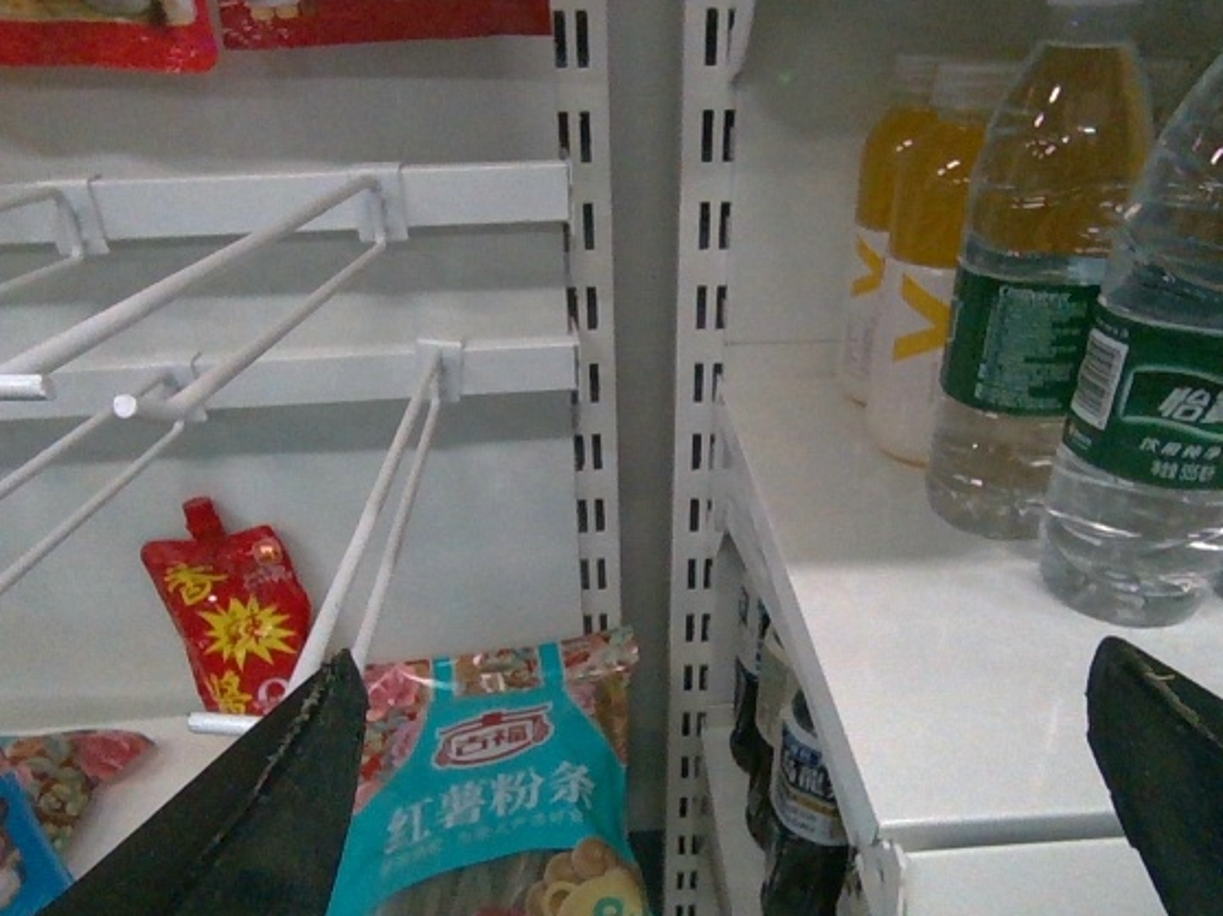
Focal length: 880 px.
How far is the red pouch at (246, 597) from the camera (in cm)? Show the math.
Real size ≈ 8.8 cm
Edge pixels: (176, 628), (297, 576)
Size in the image = √((297 − 176)² + (628 − 576)²) = 132 px
Depth = focal length × real size / size in the image = 880 × 8.8 / 132 = 58.7 cm
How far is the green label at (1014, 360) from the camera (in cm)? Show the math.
Real size ≈ 5.2 cm
Edge pixels: (1006, 413), (1026, 283)
Size in the image = √((1026 − 1006)² + (413 − 283)²) = 132 px
Depth = focal length × real size / size in the image = 880 × 5.2 / 132 = 34.7 cm
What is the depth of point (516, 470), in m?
0.57
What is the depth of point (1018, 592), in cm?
35.3
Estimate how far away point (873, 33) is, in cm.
46.3
